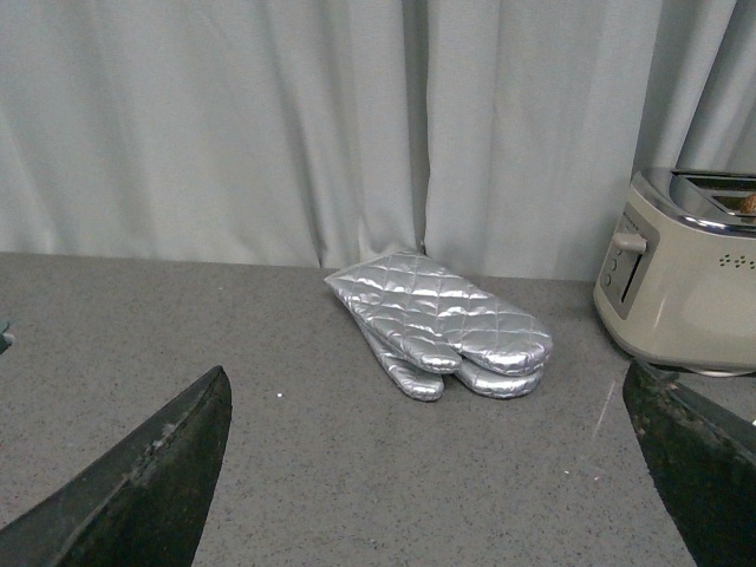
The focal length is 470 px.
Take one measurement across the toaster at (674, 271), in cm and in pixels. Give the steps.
True size ≈ 22.1 cm
Edge pixels: (674, 170), (674, 365)
Size in pixels = 365 − 170 = 195 px
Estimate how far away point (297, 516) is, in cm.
37.6
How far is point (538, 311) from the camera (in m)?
0.626
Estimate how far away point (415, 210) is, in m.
0.660
